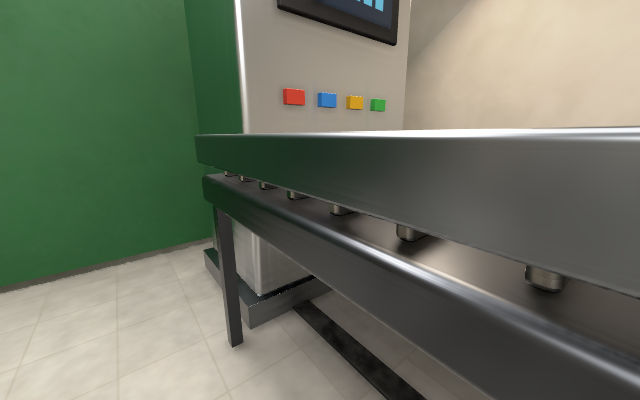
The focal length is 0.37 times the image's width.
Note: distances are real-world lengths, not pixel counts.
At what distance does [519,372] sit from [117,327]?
1.538 m

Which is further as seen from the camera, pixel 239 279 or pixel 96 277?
pixel 96 277

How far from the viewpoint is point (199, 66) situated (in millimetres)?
1311

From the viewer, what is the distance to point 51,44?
137.0cm

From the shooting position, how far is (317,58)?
44.21 inches

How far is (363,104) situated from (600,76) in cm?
141.6

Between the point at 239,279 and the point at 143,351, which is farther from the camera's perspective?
the point at 239,279

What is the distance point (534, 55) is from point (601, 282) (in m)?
2.213

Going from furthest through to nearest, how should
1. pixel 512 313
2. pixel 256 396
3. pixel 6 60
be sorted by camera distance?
pixel 6 60 → pixel 256 396 → pixel 512 313

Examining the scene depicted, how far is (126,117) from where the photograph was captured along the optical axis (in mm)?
1620

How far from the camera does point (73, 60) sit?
143.1 centimetres

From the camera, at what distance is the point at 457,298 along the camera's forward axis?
23.4 cm

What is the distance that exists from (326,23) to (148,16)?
1264 millimetres

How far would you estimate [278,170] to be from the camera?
0.456m

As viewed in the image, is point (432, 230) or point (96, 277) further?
point (96, 277)

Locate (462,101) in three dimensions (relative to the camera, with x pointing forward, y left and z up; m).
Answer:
(2.073, -1.157, 0.799)

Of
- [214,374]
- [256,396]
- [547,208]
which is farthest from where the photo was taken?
[214,374]

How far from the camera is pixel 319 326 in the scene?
1.153 meters

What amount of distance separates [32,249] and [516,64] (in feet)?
10.729

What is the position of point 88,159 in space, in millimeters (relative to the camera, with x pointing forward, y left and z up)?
(1547, 1403, 245)

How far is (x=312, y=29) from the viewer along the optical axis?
3.548 feet

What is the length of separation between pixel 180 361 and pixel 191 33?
154.0 centimetres

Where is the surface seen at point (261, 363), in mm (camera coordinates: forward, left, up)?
(989, 227, -633)
